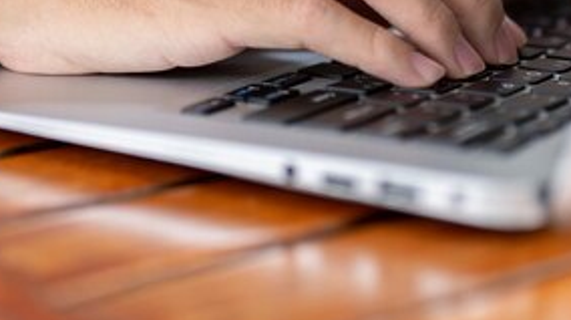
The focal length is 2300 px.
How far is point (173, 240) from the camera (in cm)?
63.2
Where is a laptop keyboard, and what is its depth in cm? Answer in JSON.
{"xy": [441, 103], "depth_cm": 70.2}
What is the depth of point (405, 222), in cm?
64.4
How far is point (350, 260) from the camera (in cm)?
61.7
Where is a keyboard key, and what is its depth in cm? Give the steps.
Position in the image: (300, 107)
Endpoints: (244, 119), (354, 95)
Span in pixels = √((354 - 244)² + (119 - 95)²) = 113 px
Real span ≈ 3.4 cm
Depth = focal length × real span / span in pixels = 2300 × 3.4 / 113 = 69.2 cm
